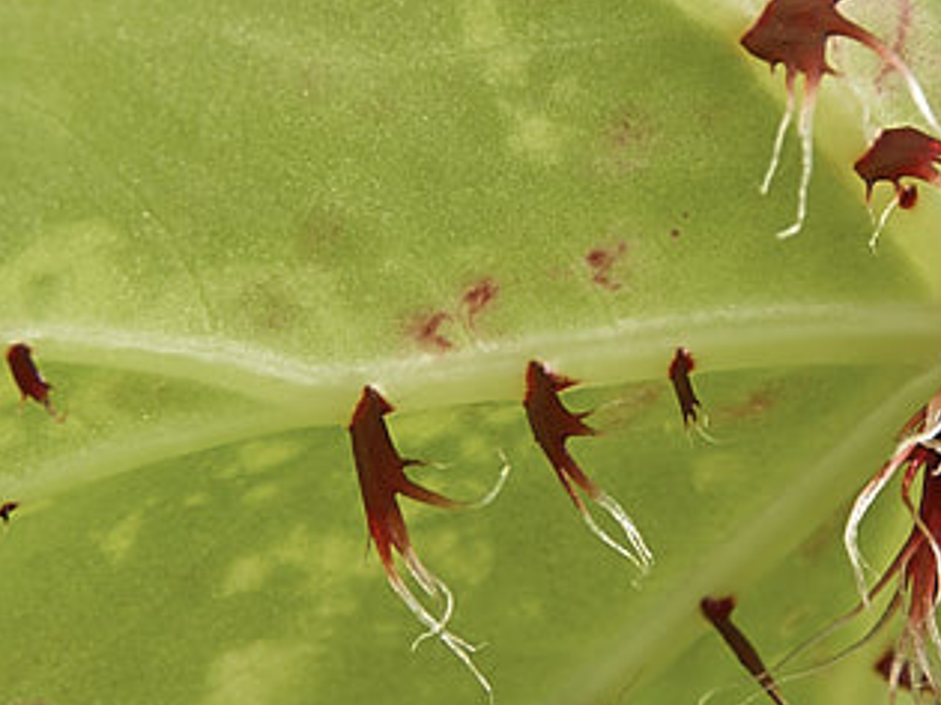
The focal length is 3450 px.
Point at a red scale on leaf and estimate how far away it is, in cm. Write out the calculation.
Position in the image: (395, 530)
Edge pixels: (359, 395), (491, 700)
Apparent size = sqrt((491 - 359)**2 + (700 - 395)**2) = 332 px
Real size ~ 1.6 cm
Distance from the camera = focal length * real size / apparent size = 3450 * 1.6 / 332 = 16.6 cm
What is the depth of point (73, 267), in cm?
15.9
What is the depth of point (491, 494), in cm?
17.3
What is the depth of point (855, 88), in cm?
16.6
